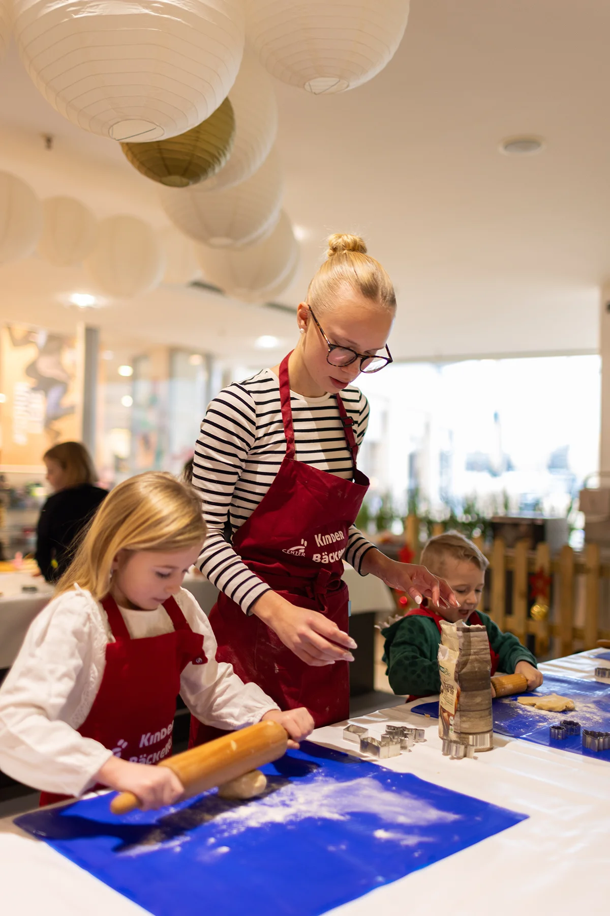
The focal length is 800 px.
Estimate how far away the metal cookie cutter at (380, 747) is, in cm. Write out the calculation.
Edge pixels: (359, 748), (400, 745)
Actual size across the view ≈ 6.5 cm
Apparent size = √((400 − 359)² + (748 − 745)²) = 41 px
Distance from the camera = focal length × actual size / apparent size = 800 × 6.5 / 41 = 126.8 cm
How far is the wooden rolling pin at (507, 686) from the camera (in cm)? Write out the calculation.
Edge pixels: (492, 686), (527, 681)
Actual size across the view ≈ 7.5 cm
Apparent size = √((527 − 492)² + (686 − 681)²) = 35 px
Distance from the camera = focal length × actual size / apparent size = 800 × 7.5 / 35 = 171.4 cm
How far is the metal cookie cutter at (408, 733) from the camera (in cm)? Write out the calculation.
Edge pixels: (385, 730), (424, 736)
Actual size across the view ≈ 6.6 cm
Apparent size = √((424 − 385)² + (736 − 730)²) = 39 px
Distance from the camera = focal length × actual size / apparent size = 800 × 6.6 / 39 = 135.4 cm
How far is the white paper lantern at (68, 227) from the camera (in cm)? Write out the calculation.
Edge pixels: (65, 196), (65, 266)
Actual size across the view ≈ 34.0 cm
Apparent size = 266 − 196 = 70 px
Distance from the camera = focal length × actual size / apparent size = 800 × 34.0 / 70 = 388.6 cm
